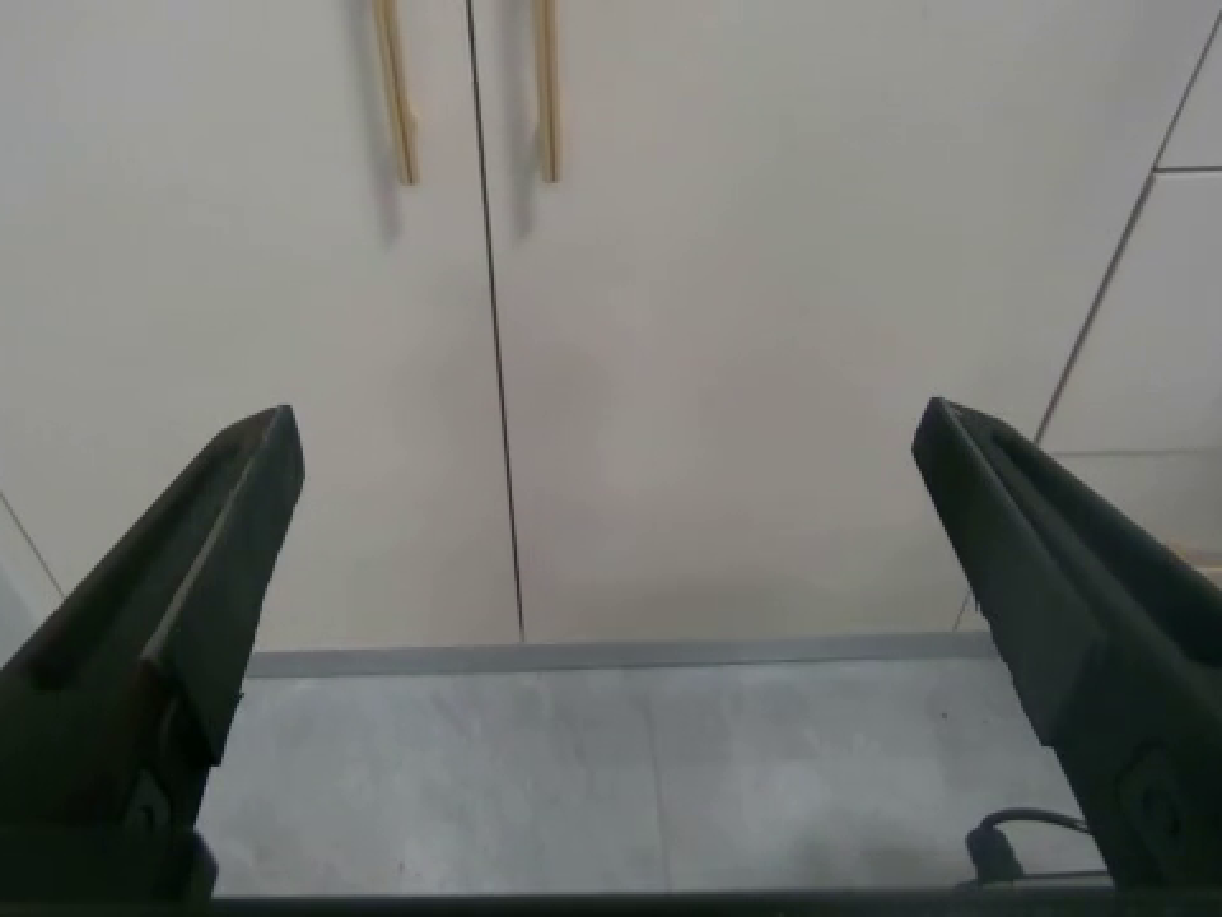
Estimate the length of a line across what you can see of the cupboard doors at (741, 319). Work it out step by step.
True size ≈ 39.7 cm
Edge pixels: (505, 319), (1078, 319)
Apparent size = 1078 - 505 = 573 px
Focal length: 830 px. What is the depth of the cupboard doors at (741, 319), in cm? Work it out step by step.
Depth = focal length · true size / apparent size = 830 · 39.7 / 573 = 57.5 cm
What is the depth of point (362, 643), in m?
0.776
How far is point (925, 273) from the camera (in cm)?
54.3
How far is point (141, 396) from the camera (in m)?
0.589
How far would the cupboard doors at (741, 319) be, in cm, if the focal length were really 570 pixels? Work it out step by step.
Depth = focal length · true size / apparent size = 570 · 39.7 / 573 = 39.5 cm
